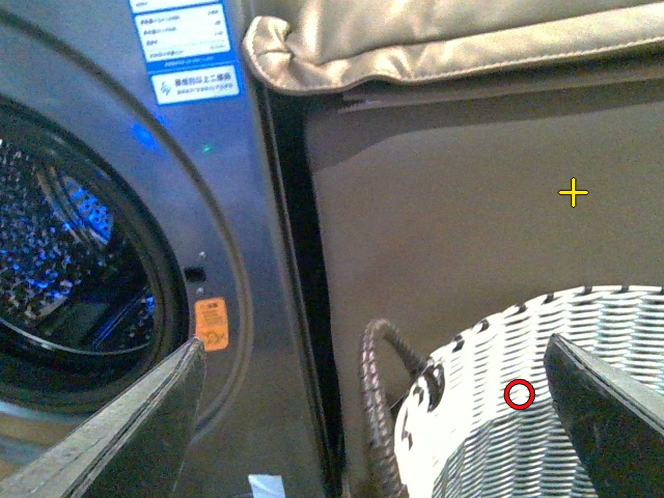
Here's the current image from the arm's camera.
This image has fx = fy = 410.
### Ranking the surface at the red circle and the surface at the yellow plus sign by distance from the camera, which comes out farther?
Farther: the surface at the red circle

